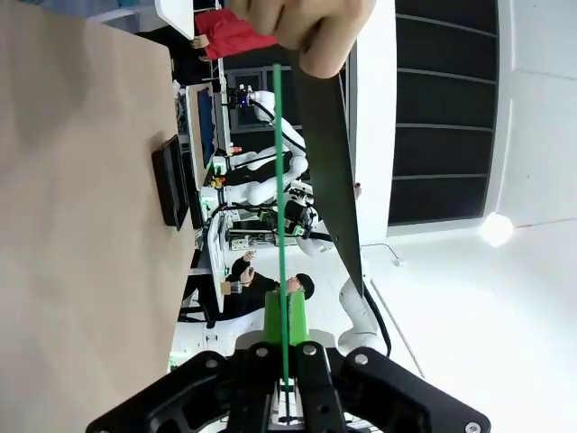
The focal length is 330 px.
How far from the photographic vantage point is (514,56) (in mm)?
4071

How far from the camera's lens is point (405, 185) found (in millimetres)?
5265

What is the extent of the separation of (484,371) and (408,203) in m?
3.193

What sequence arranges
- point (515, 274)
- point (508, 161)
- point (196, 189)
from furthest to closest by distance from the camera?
1. point (508, 161)
2. point (515, 274)
3. point (196, 189)

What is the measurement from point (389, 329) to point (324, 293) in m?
1.118

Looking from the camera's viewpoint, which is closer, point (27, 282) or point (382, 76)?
point (27, 282)

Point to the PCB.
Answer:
[279, 181]

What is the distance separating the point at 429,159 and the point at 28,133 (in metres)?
5.640

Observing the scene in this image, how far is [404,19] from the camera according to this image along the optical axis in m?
4.042

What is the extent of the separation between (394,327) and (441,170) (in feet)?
9.786

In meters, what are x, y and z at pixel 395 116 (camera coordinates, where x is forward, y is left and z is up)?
(4.713, -1.666, 1.622)

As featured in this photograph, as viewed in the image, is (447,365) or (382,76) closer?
(447,365)

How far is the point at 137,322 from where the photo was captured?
1.507 ft

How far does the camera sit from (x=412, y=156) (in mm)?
5058

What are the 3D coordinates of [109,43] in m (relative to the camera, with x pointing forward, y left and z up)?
(0.380, 0.263, 0.261)

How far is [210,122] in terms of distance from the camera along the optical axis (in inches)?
88.19

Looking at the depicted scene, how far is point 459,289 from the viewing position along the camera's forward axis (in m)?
4.178

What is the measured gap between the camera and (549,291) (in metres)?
3.750
